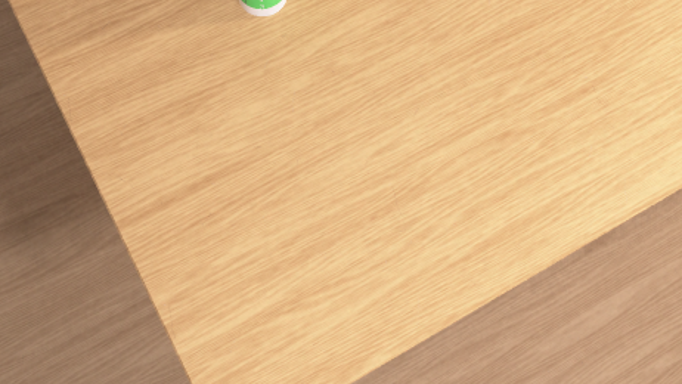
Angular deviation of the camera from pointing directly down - 17 degrees
